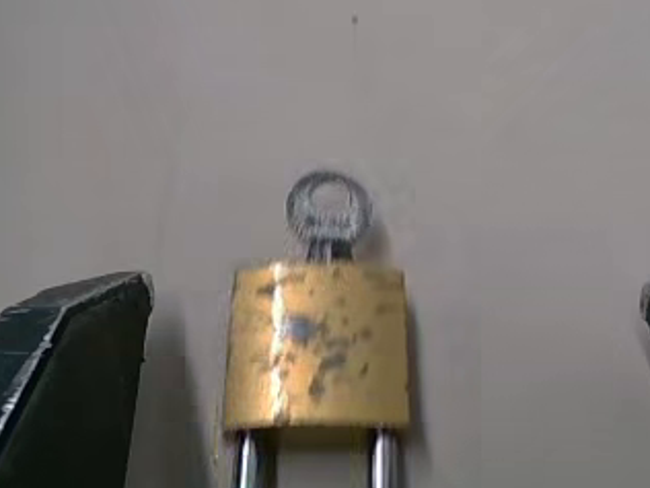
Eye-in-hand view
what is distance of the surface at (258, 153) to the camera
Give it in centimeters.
12.0 cm
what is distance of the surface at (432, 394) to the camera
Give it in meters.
0.101 m
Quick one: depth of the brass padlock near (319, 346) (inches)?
3.8 in
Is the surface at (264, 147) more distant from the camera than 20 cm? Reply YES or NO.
NO
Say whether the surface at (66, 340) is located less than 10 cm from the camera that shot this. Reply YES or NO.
YES
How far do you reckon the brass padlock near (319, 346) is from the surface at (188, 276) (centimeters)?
2.4 cm
